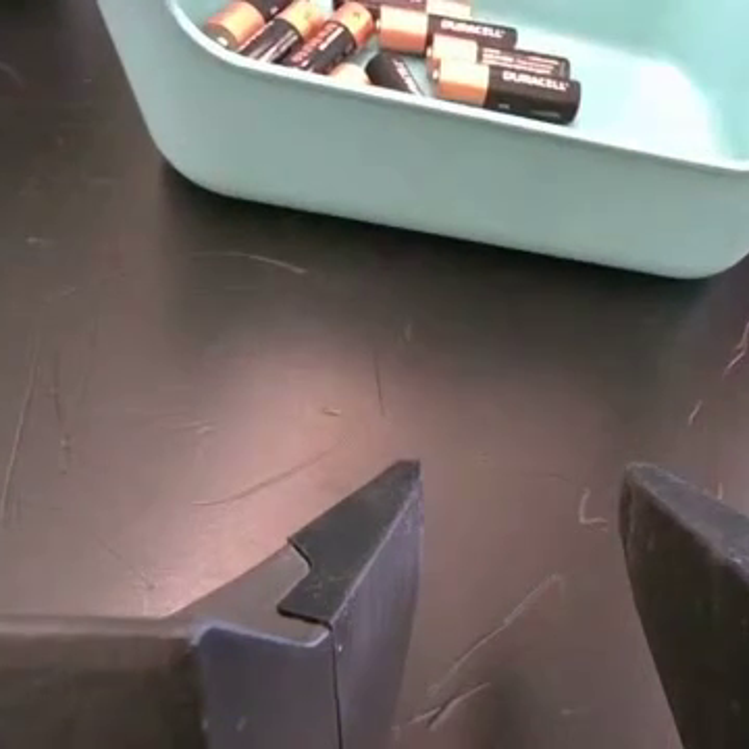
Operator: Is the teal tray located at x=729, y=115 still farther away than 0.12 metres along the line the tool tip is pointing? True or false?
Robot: true
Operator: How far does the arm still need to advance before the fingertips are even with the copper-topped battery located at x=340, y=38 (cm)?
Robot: 17.3 centimetres
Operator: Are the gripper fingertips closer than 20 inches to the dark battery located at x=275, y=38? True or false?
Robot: true
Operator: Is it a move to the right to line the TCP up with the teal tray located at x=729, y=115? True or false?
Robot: true
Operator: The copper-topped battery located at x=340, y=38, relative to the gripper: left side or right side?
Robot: left
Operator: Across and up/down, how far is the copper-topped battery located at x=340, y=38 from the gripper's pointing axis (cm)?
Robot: left by 5.5 centimetres; up by 9.0 centimetres
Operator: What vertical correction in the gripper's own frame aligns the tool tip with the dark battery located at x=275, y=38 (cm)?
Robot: up by 8.9 centimetres
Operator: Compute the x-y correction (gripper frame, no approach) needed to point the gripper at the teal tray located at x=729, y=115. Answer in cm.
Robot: right by 9.1 centimetres; up by 6.4 centimetres
